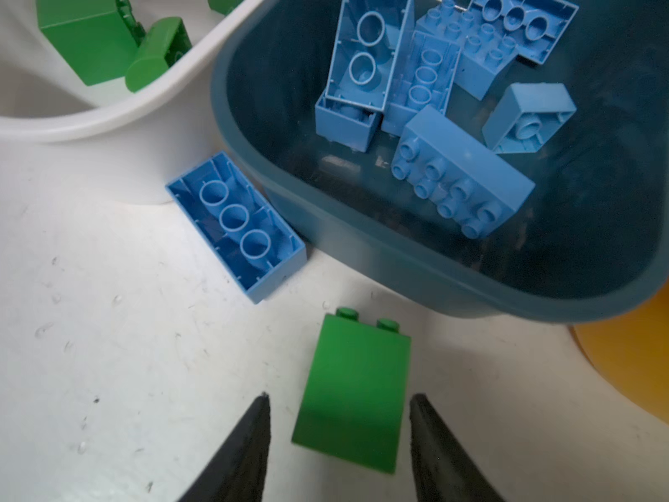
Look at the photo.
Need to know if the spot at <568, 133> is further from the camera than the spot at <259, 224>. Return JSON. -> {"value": true}
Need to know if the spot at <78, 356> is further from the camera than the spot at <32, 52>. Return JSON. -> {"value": false}
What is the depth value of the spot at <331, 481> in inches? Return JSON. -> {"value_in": 4.5}
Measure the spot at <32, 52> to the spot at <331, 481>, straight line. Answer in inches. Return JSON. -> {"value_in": 11.2}
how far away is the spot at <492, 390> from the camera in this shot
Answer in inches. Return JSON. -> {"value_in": 5.0}
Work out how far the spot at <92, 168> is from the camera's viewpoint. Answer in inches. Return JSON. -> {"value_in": 4.6}
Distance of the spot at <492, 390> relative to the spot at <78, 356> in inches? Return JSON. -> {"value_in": 7.3}
